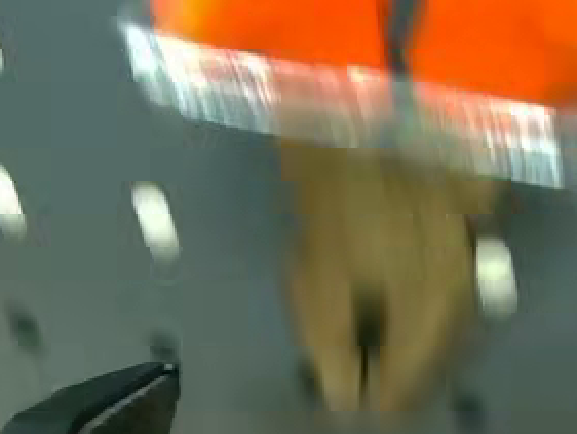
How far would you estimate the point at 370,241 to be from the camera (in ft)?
0.318

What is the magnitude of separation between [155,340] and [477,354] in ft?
0.153

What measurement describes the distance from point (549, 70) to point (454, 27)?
0.010 metres

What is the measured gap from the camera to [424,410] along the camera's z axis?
0.365ft

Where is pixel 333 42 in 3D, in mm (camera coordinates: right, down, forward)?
(5, -18, 87)

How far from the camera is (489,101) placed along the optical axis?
84mm

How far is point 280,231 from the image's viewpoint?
107mm

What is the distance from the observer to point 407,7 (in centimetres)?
9.5

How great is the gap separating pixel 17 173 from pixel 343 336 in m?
0.050

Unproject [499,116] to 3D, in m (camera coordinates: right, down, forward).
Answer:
(0.022, -0.010, 0.085)

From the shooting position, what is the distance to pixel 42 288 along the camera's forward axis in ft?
0.399

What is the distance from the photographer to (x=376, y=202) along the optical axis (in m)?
0.095

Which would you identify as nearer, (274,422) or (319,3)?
(319,3)

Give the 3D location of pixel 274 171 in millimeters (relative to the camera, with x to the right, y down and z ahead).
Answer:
(-2, -5, 104)

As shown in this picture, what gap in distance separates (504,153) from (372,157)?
1.5cm

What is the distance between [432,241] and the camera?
0.313ft

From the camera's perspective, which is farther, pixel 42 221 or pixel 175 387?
pixel 42 221

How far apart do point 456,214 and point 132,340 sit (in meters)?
0.053

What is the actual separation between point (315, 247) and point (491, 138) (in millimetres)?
26

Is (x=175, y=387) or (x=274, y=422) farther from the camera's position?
(x=274, y=422)

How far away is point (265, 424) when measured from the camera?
0.119 metres
